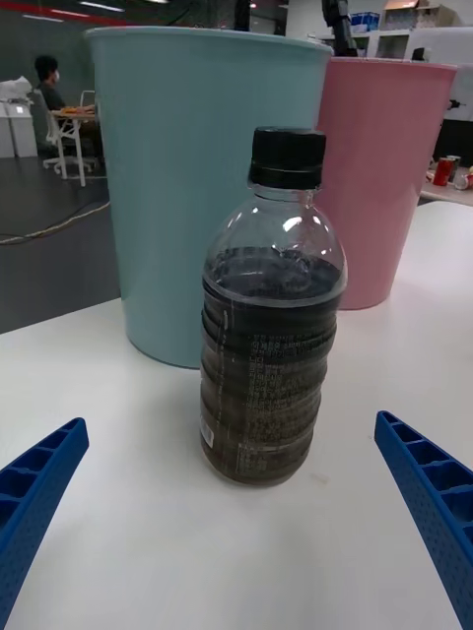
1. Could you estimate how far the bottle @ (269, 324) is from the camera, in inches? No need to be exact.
6 in
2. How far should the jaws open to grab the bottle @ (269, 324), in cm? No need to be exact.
6 cm
